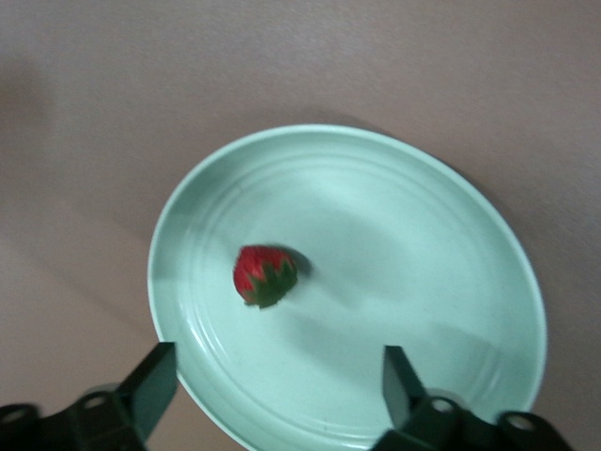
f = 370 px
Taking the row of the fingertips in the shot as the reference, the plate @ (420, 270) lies above it.
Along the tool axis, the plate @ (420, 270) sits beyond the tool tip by 2cm.
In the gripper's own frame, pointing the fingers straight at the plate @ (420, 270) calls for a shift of 7cm right and 4cm up.
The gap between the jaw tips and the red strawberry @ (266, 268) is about 5cm.
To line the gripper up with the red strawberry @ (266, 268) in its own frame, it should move 1cm left and 4cm up.
